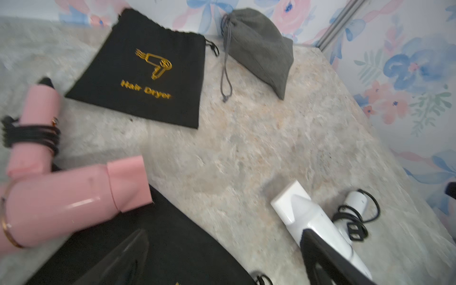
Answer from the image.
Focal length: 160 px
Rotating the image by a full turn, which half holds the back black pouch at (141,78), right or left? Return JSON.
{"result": "left"}
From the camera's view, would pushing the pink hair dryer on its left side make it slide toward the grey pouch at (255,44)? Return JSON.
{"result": "yes"}
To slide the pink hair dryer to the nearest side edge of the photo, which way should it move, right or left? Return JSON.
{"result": "left"}
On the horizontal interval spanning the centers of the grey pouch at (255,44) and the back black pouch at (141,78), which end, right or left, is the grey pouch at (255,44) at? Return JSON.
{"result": "right"}
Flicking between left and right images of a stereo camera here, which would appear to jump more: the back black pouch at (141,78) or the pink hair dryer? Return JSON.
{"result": "the pink hair dryer"}
